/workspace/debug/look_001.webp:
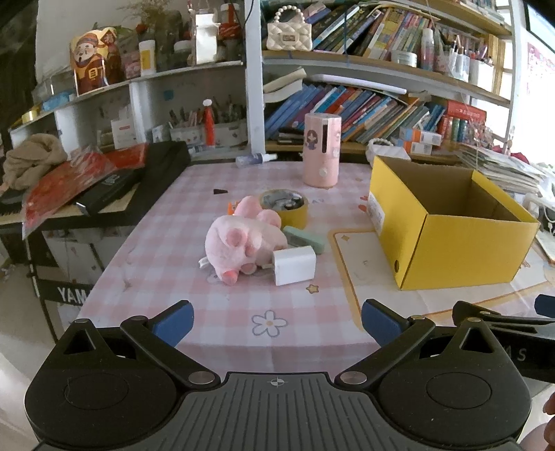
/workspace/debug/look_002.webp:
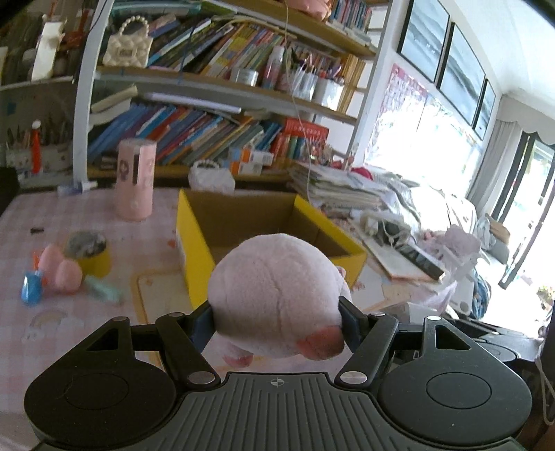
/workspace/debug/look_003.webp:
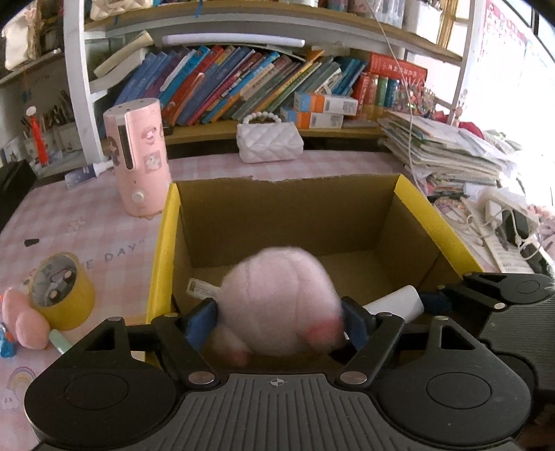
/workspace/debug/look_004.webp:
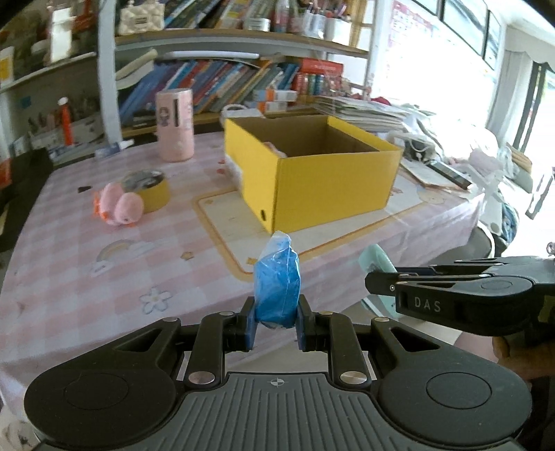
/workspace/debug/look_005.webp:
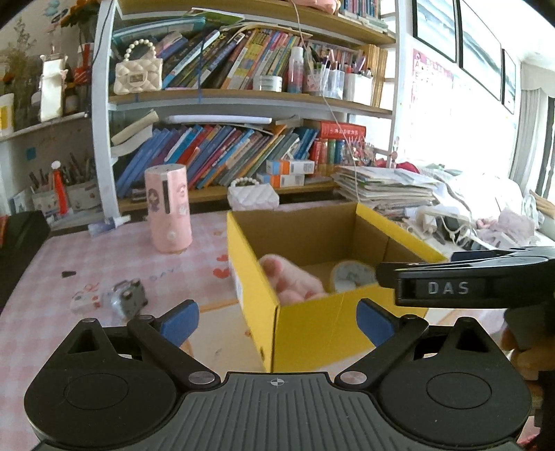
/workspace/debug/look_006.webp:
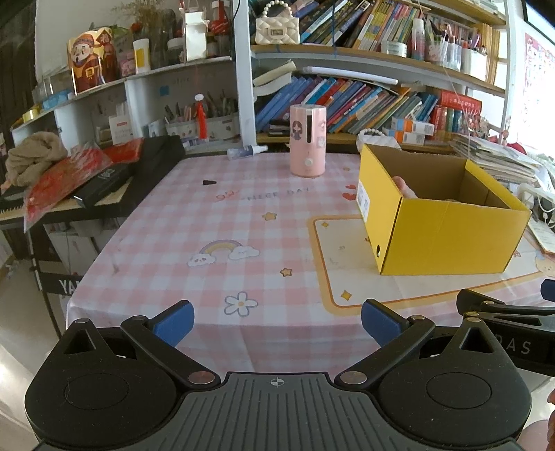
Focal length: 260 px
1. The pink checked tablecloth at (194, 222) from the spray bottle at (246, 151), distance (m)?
0.344
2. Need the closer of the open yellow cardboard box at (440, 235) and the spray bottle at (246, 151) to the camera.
open yellow cardboard box
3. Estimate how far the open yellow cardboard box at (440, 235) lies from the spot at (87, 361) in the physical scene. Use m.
0.346
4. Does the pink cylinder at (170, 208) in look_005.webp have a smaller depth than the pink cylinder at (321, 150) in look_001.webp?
Yes.
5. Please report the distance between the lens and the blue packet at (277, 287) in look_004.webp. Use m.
0.122
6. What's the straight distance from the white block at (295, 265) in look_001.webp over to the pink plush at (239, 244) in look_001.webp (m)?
0.072
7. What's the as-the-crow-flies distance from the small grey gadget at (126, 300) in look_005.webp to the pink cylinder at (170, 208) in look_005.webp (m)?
0.199
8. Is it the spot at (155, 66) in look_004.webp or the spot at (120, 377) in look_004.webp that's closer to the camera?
spot at (120, 377) in look_004.webp
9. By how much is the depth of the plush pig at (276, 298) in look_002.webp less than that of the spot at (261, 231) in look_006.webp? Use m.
0.306
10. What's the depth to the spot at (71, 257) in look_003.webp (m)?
0.233
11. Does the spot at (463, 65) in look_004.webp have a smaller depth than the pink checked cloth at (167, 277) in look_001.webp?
No.
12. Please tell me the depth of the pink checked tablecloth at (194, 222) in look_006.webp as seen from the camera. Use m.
0.445
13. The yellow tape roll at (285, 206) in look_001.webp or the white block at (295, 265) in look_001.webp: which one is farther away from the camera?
yellow tape roll
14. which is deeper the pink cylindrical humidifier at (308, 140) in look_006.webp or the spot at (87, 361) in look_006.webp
pink cylindrical humidifier at (308, 140) in look_006.webp
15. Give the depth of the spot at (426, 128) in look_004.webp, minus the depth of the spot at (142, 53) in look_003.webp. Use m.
0.929
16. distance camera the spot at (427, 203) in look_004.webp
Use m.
0.502
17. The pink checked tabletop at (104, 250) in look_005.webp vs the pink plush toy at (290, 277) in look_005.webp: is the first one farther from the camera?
Yes.
